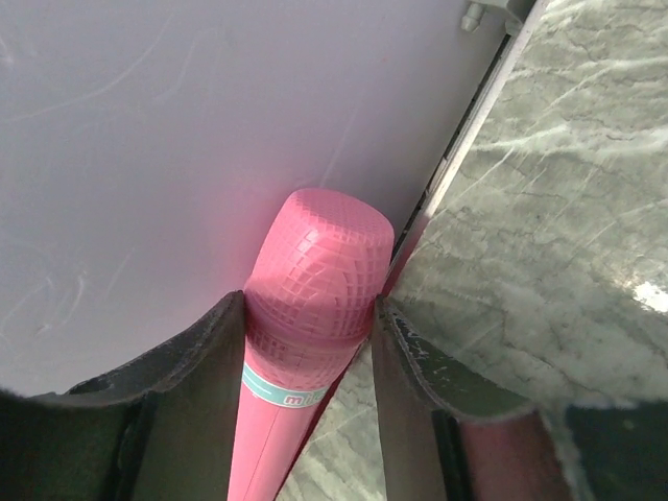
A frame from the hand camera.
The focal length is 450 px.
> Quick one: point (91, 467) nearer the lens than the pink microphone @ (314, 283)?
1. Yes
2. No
1. Yes
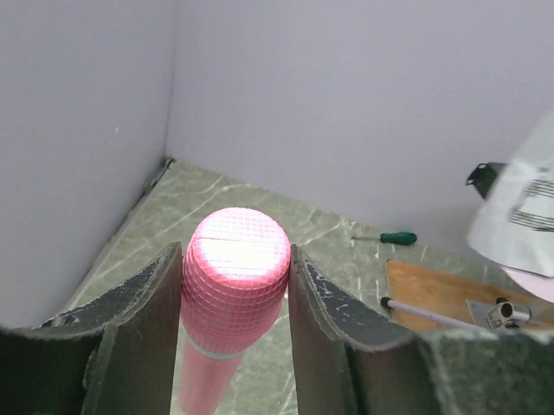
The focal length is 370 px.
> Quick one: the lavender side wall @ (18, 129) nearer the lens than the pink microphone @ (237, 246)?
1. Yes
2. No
2. No
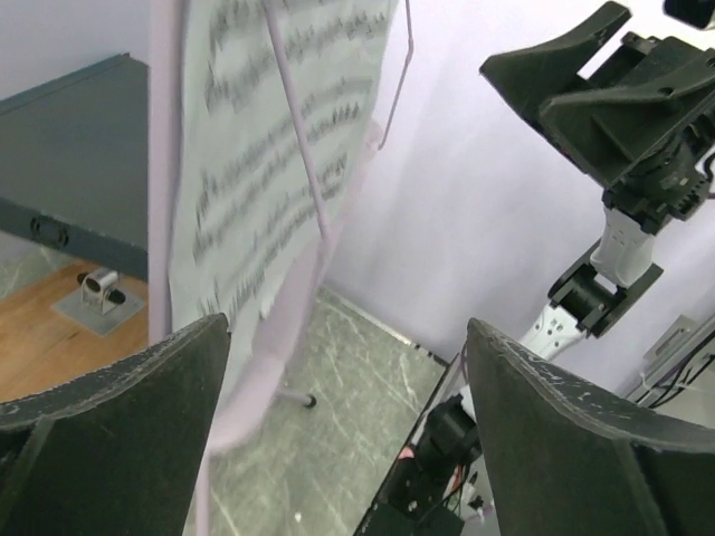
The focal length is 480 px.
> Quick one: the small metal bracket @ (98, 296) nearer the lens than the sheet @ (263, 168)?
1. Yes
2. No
2. No
